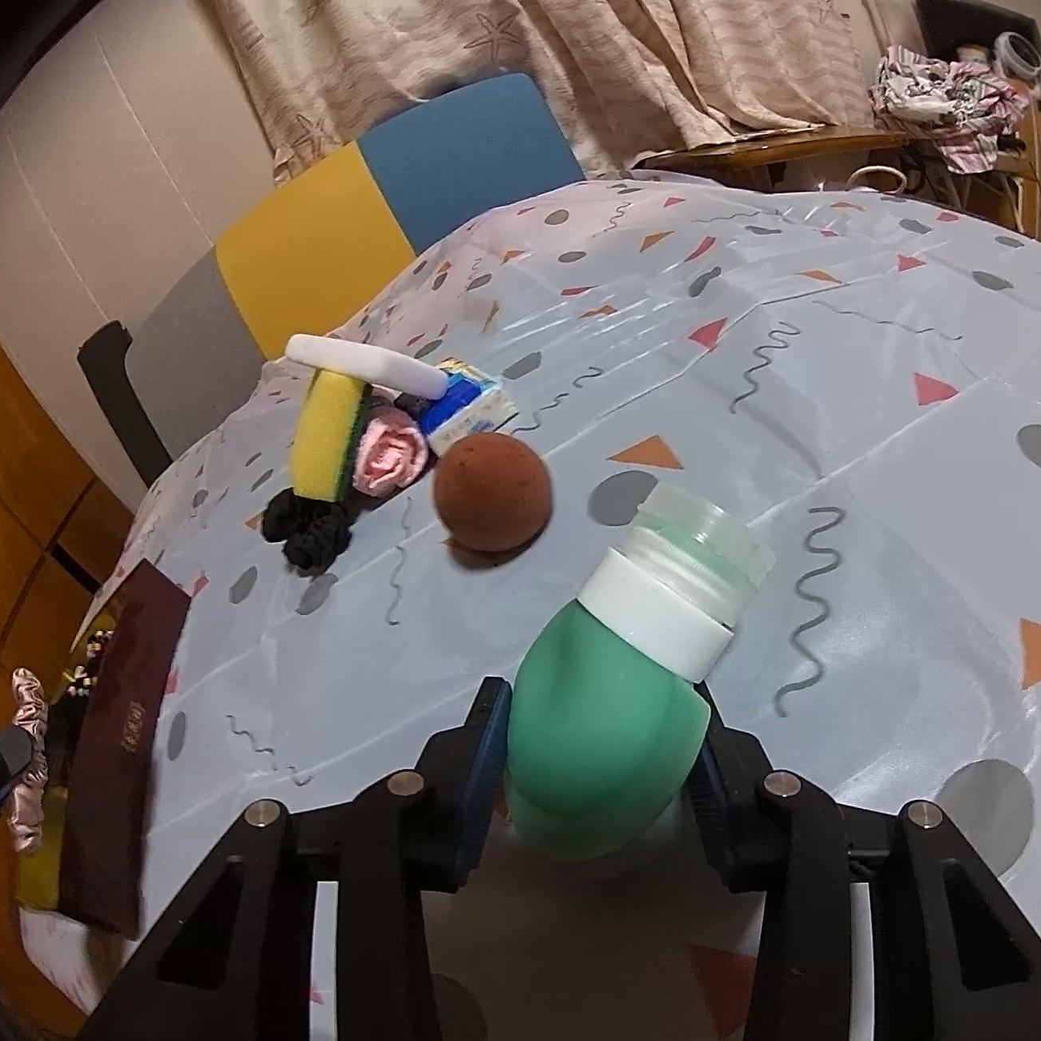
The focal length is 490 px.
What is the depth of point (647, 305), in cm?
30.6
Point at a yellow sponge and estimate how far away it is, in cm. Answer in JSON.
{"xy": [321, 453], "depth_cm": 23.4}
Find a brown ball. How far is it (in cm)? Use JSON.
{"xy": [490, 482], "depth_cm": 17.1}
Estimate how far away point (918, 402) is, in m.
0.168
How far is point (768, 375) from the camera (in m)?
0.210
